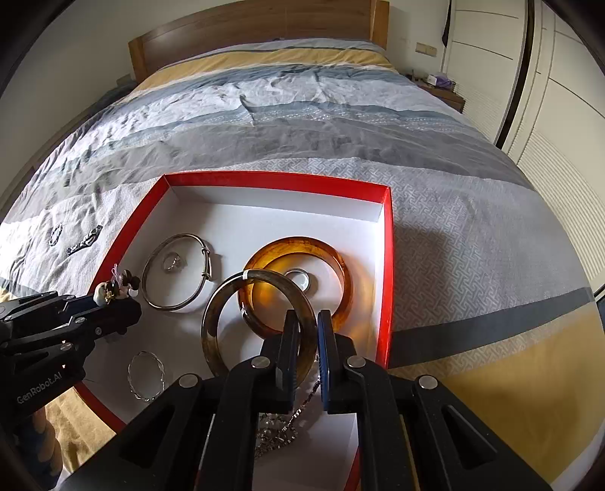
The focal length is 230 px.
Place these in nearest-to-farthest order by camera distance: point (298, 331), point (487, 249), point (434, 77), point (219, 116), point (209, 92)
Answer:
point (298, 331) < point (487, 249) < point (219, 116) < point (209, 92) < point (434, 77)

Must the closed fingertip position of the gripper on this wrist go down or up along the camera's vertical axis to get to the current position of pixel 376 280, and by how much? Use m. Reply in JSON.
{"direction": "up", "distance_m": 0.021}

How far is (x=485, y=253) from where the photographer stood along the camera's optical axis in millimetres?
163

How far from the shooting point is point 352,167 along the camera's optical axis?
222 mm

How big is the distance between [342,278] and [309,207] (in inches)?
2.76

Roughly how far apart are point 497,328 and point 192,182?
0.281 m

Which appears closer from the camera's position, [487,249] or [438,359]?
[438,359]

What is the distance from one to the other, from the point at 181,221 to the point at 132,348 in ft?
0.400

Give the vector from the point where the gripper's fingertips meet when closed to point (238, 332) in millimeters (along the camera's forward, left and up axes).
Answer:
(11, 46, -12)

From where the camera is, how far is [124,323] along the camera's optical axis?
11.4 cm

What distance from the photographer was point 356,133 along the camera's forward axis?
0.284 metres

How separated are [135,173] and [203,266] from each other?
23.7 centimetres

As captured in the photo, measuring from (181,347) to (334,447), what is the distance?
116 millimetres

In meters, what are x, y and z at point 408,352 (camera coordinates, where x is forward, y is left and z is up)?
(0.127, -0.063, -0.059)

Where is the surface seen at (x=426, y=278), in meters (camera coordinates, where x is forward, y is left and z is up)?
(0.154, -0.086, -0.015)

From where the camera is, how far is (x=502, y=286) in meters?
0.144

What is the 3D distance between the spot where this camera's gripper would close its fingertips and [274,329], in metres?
0.022

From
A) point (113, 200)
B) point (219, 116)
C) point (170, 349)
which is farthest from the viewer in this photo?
point (219, 116)

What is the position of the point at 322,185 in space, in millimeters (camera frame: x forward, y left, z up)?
(167, -11, 54)

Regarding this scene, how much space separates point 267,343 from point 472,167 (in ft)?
1.117

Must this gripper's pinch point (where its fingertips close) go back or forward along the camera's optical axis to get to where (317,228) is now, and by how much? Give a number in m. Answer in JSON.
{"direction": "forward", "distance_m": 0.053}

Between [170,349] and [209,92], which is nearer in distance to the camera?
[170,349]

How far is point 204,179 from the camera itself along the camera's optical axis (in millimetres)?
183

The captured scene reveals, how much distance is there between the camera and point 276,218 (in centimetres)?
19.0

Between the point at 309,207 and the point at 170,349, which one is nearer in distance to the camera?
the point at 170,349

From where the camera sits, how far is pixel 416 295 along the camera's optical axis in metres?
0.148

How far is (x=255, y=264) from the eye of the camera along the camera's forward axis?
0.507ft
